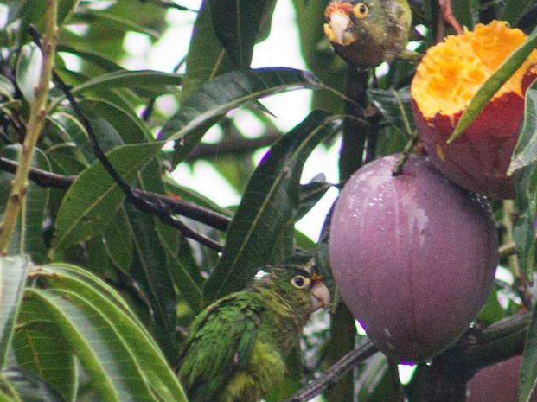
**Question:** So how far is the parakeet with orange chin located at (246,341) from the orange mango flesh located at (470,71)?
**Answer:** roughly 36.8 cm

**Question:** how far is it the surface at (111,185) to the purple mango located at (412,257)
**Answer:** roughly 23.6 cm

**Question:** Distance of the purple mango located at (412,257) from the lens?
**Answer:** roughly 100.7 cm

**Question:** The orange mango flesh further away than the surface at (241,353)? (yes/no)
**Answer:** no

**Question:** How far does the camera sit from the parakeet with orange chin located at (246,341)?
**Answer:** roughly 129.8 cm

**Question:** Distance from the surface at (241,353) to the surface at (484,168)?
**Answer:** roughly 36.1 cm

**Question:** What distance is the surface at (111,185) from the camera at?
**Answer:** roughly 113.5 cm

